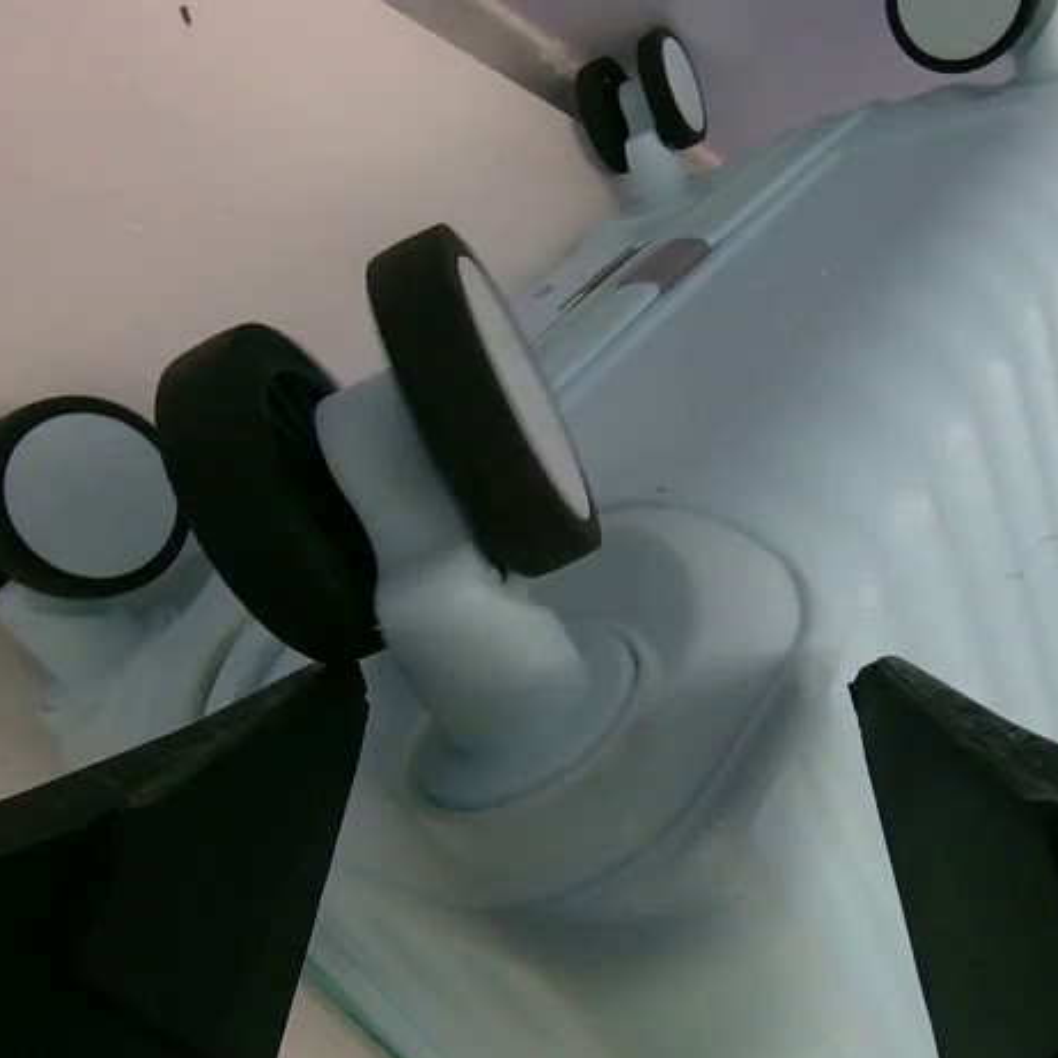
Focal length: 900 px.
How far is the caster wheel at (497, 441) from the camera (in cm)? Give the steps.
True span ≈ 4.4 cm
Endpoints: (408, 240), (554, 569)
Span in pixels = sqrt((554 - 408)^2 + (569 - 240)^2) = 360 px
Depth = focal length * true span / span in pixels = 900 * 4.4 / 360 = 11.0 cm
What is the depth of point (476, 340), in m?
0.106
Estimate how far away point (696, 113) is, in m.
0.431
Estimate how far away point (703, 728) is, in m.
0.142
